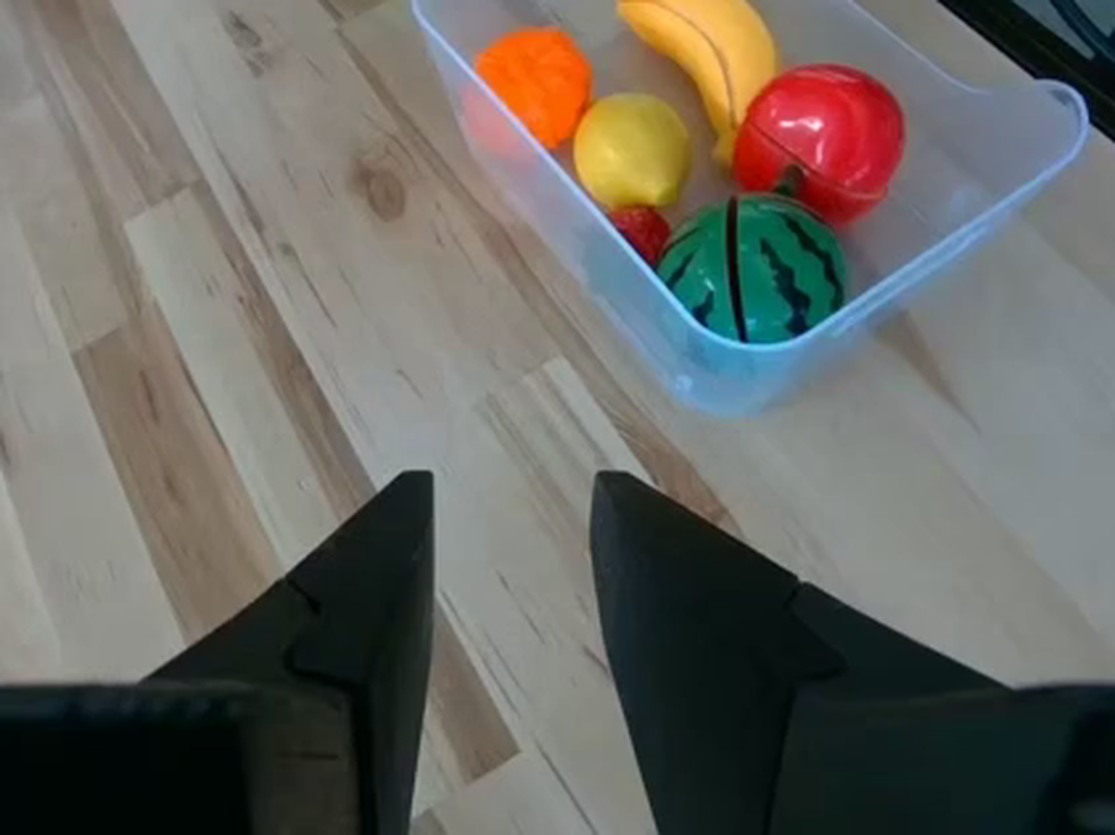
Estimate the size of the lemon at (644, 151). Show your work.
Physical span ≈ 4.6 cm
Edges: (572, 151), (693, 151)
Span in the image = 693 − 572 = 121 px
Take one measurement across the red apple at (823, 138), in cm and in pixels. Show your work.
Physical span ≈ 5.5 cm
Edges: (749, 109), (897, 167)
Span in the image = √((897 − 749)² + (167 − 109)²) = 159 px
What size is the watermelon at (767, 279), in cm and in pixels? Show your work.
Physical span ≈ 5.4 cm
Edges: (698, 210), (814, 325)
Span in the image = √((814 − 698)² + (325 − 210)²) = 163 px
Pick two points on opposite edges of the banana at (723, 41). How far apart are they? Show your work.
Physical span ≈ 3.5 cm
Edges: (681, 70), (760, 17)
Span in the image = √((760 − 681)² + (70 − 17)²) = 95 px
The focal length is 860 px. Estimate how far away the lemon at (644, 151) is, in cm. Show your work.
Depth = focal length × physical span ÷ span in the image = 860 × 4.6 ÷ 121 = 32.7 cm
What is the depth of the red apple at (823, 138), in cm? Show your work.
Depth = focal length × physical span ÷ span in the image = 860 × 5.5 ÷ 159 = 29.7 cm
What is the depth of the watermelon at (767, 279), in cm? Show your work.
Depth = focal length × physical span ÷ span in the image = 860 × 5.4 ÷ 163 = 28.5 cm
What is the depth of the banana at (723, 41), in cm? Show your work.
Depth = focal length × physical span ÷ span in the image = 860 × 3.5 ÷ 95 = 31.7 cm
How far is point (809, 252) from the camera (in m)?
0.276
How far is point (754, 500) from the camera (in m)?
0.298
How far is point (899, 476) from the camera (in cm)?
29.4
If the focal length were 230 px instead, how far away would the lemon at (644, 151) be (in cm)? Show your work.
Depth = focal length × physical span ÷ span in the image = 230 × 4.6 ÷ 121 = 8.7 cm
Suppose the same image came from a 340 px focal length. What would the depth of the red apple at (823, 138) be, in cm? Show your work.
Depth = focal length × physical span ÷ span in the image = 340 × 5.5 ÷ 159 = 11.8 cm
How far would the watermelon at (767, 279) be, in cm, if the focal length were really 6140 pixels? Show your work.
Depth = focal length × physical span ÷ span in the image = 6140 × 5.4 ÷ 163 = 203.4 cm
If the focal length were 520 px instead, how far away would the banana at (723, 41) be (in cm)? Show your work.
Depth = focal length × physical span ÷ span in the image = 520 × 3.5 ÷ 95 = 19.2 cm
